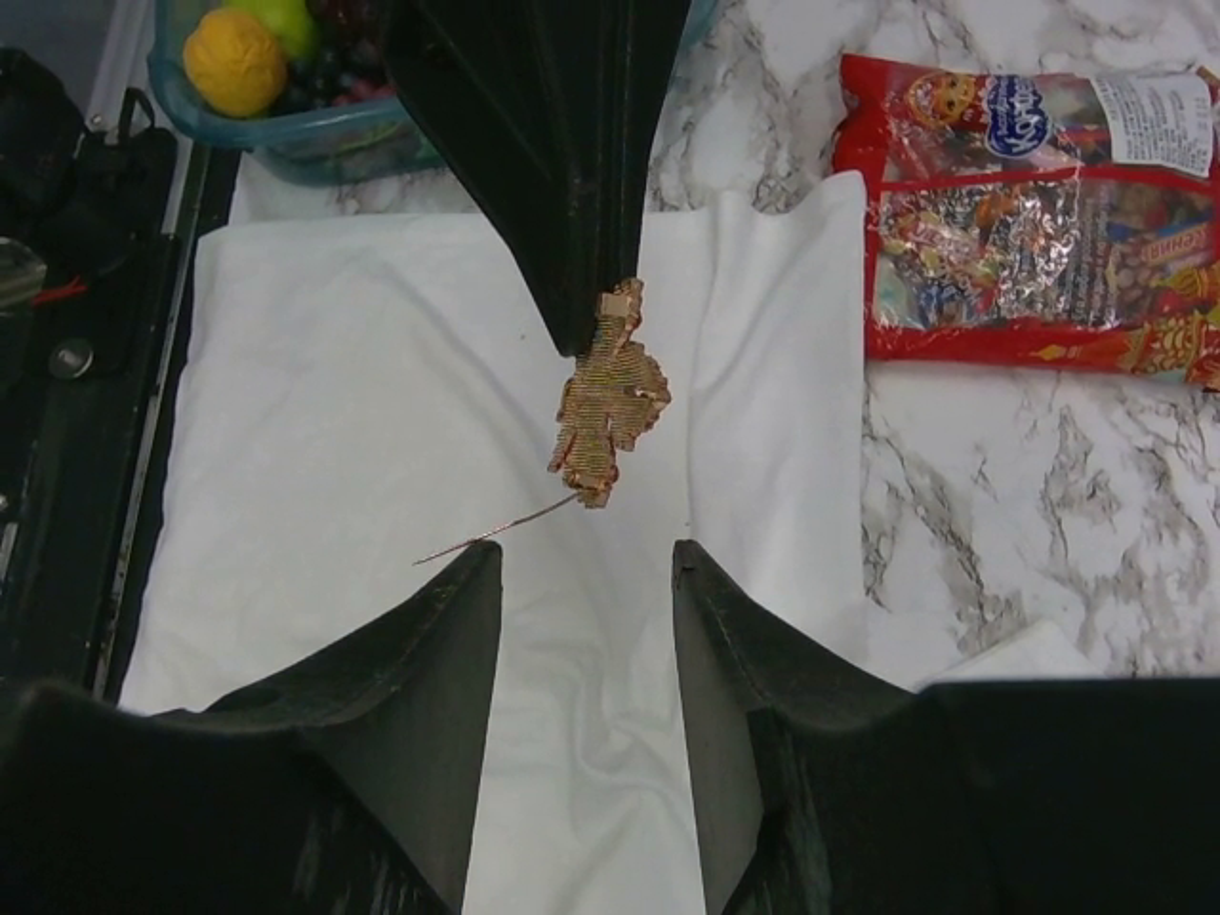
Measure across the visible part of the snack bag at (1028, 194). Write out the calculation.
Real size ≈ 17.1 cm
Opposite edges: (1021, 364), (1034, 76)
Size in the image = √((1034 − 1021)² + (364 − 76)²) = 288 px
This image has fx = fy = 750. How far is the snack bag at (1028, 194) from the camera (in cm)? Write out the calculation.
Distance = focal length × real size / size in the image = 750 × 17.1 / 288 = 44.5 cm
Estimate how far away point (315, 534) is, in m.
0.443
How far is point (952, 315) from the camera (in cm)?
43.0
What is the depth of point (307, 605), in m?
0.429
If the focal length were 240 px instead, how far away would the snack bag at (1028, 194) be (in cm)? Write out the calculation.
Distance = focal length × real size / size in the image = 240 × 17.1 / 288 = 14.2 cm
